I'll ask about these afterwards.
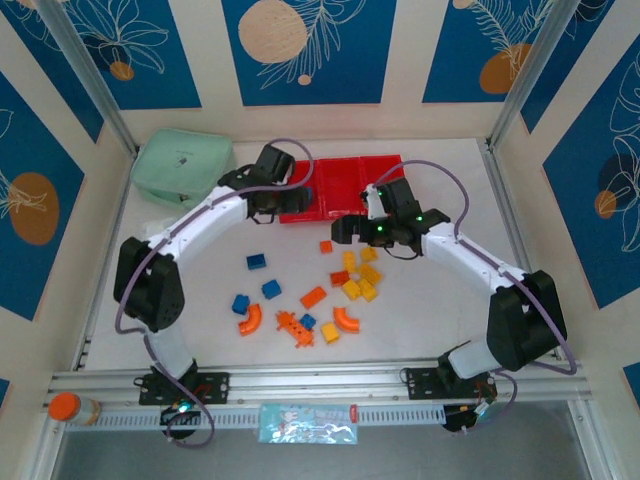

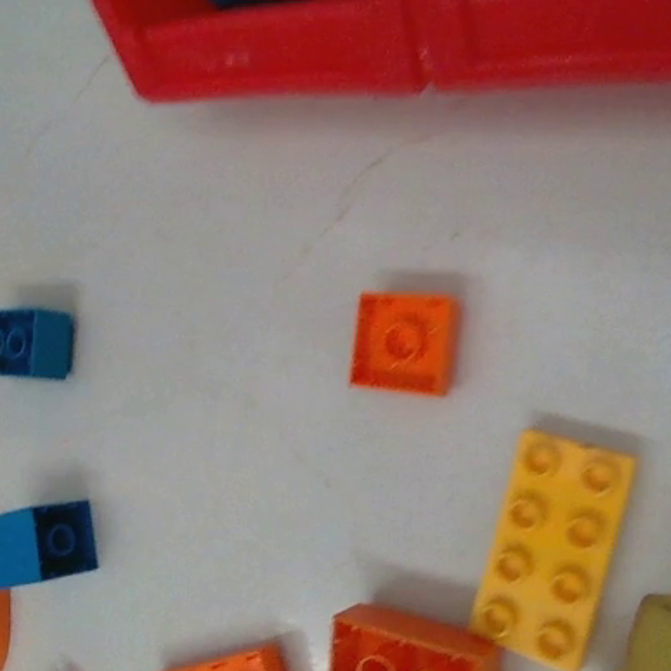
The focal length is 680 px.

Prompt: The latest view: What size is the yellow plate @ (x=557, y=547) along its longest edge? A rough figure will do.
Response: That's around 6 cm.

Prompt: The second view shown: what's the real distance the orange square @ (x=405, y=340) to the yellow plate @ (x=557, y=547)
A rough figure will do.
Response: About 8 cm apart.

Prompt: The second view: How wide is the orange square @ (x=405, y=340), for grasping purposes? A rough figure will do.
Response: Around 3 cm across.

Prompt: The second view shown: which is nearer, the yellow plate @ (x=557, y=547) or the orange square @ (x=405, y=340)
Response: Closer: the yellow plate

